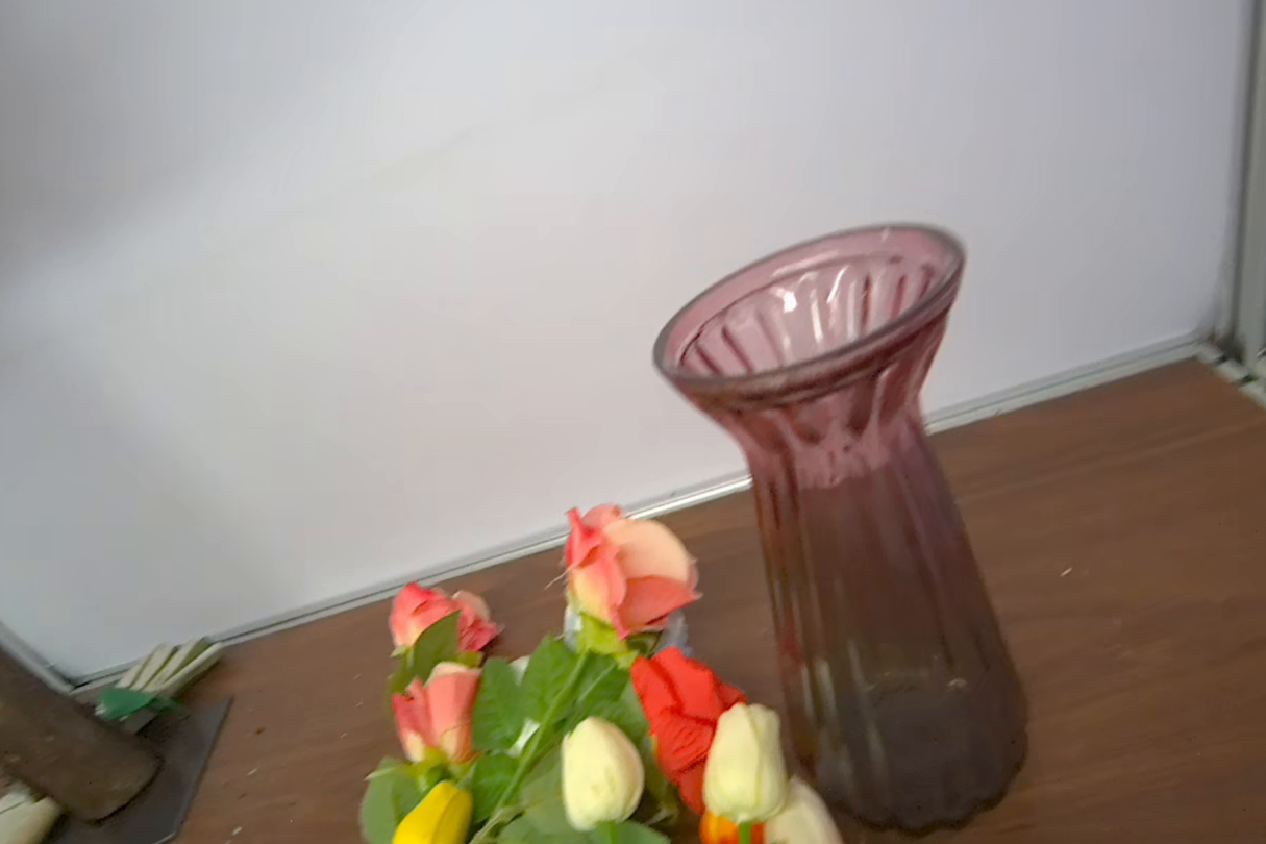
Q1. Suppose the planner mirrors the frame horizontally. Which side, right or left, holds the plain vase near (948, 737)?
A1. left

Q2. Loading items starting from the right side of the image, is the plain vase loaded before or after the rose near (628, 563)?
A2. before

